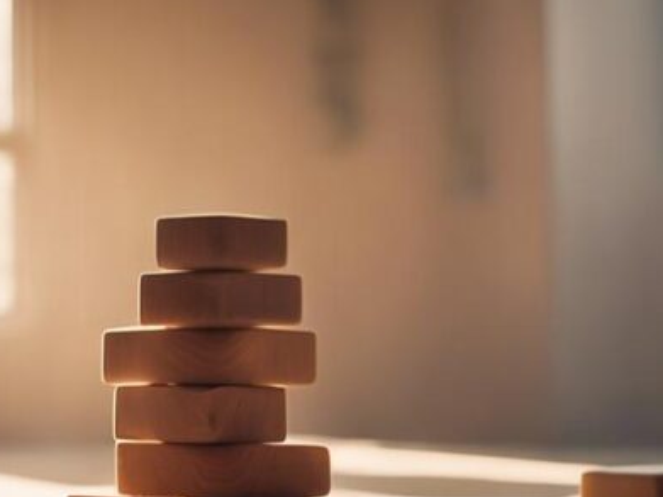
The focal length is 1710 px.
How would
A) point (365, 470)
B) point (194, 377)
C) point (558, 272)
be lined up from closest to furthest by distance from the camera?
point (194, 377) → point (365, 470) → point (558, 272)

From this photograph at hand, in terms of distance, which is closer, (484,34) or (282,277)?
(282,277)

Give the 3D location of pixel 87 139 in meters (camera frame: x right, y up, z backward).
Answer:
(-1.29, 0.57, -9.11)

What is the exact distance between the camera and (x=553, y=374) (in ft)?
27.8

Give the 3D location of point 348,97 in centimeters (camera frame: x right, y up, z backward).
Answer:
(9, 82, -931)

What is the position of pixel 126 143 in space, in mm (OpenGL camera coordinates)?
(-1094, 560, -9168)

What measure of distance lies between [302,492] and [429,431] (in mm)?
5141

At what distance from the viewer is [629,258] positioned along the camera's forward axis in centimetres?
897

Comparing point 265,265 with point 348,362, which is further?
point 348,362

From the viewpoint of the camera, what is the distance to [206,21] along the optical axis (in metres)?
9.35

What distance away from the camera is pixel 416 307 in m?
8.98

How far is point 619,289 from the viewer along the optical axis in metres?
8.98

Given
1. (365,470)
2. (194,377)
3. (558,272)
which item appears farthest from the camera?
(558,272)

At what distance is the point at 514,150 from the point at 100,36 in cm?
230

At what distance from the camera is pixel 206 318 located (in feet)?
12.2

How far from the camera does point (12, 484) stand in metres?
5.85

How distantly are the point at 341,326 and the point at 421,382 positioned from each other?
544 millimetres

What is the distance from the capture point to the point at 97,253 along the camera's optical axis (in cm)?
909

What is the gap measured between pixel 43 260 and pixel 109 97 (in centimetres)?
94

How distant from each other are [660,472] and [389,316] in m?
5.69

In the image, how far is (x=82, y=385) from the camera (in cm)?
902

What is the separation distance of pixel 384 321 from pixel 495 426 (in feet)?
2.95

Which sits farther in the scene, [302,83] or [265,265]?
[302,83]
